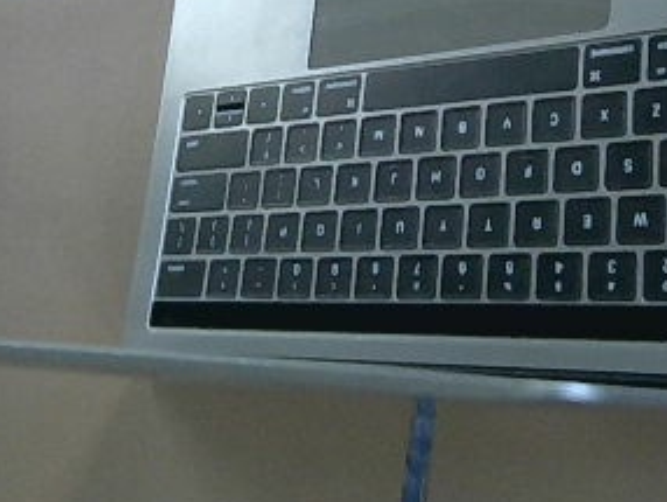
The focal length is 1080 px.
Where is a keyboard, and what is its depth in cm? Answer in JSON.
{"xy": [602, 187], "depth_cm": 36.6}
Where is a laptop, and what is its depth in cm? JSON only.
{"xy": [516, 110], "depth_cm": 39.3}
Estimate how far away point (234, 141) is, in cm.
46.5
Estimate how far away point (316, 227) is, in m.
0.427
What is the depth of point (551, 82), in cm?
38.8
